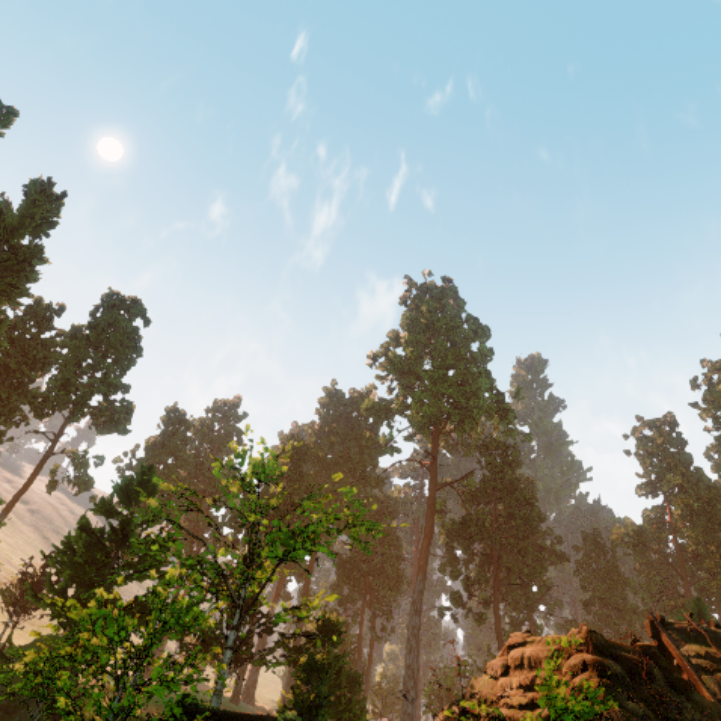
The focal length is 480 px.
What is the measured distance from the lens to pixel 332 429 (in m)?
63.7

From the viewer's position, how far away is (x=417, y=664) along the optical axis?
46.1 meters

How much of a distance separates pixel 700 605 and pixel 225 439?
161 feet

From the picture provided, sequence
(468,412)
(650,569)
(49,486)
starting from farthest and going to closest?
(650,569) > (468,412) > (49,486)

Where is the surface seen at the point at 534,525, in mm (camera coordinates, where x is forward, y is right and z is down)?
(49560, 17641, 16424)

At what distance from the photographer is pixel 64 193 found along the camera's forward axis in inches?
1722

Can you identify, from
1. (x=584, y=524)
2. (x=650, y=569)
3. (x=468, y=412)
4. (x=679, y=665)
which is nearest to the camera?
(x=679, y=665)

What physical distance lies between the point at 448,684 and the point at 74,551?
4360cm

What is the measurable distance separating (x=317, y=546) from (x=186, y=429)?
132 ft

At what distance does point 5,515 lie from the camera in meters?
41.6

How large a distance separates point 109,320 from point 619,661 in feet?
161

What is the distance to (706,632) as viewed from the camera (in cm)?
1872

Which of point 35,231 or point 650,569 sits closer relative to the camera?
point 35,231

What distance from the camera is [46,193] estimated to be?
4317 centimetres

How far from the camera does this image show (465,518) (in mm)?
50745

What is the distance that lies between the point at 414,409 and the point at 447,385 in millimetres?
5965

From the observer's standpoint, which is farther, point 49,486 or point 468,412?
point 468,412

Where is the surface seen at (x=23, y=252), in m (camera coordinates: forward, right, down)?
(40.42, -28.02, -9.12)

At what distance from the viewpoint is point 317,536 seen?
19.8 metres

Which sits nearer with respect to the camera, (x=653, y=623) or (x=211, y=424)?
(x=653, y=623)

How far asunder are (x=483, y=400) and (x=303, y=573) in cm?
3131

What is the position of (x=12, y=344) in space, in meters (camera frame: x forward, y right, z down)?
(41.61, -29.27, -1.49)

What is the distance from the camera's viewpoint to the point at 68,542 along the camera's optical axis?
1048 inches
